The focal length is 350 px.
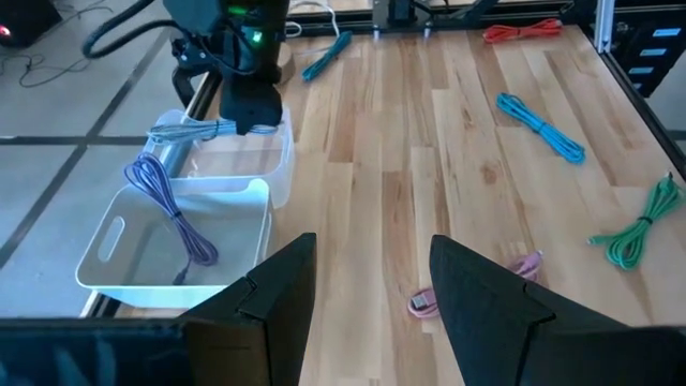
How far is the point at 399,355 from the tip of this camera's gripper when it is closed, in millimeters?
303

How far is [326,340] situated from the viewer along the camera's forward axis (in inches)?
15.13

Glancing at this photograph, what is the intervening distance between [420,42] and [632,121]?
1.350 ft

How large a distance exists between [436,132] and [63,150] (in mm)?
2237

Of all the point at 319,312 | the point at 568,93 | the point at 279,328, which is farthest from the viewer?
the point at 568,93

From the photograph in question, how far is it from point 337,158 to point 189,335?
1.710ft

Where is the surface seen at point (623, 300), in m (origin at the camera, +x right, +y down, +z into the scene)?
(0.310, 0.117, 0.383)

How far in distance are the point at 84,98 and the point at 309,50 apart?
90.00 inches

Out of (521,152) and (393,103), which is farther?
(393,103)

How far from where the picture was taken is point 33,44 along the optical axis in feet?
9.22

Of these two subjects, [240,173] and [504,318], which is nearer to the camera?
[504,318]

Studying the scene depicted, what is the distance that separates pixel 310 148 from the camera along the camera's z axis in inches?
22.44

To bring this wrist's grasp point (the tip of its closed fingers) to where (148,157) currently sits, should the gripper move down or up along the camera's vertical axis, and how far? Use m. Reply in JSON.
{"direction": "up", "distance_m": 0.067}

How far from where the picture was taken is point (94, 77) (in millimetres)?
2428

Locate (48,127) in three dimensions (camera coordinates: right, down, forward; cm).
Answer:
(-181.9, -42.3, 210.6)

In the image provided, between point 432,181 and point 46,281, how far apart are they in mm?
1690

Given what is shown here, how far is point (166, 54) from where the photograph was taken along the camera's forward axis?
2553 mm

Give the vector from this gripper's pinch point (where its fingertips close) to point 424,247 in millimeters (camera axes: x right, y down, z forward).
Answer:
(91, 46, 335)

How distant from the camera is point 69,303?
1.35 meters

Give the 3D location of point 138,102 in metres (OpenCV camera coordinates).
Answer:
(-1.315, -0.596, 2.191)

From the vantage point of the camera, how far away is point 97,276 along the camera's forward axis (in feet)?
1.27

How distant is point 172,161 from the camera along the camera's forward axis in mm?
533

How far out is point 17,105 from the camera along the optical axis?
7.499 feet

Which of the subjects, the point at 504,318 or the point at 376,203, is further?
the point at 376,203

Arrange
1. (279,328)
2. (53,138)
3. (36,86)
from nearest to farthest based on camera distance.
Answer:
(279,328) → (53,138) → (36,86)

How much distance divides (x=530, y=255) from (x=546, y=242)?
35mm

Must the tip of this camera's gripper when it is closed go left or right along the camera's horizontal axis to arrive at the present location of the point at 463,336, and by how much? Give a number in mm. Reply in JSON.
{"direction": "right", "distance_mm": 19}
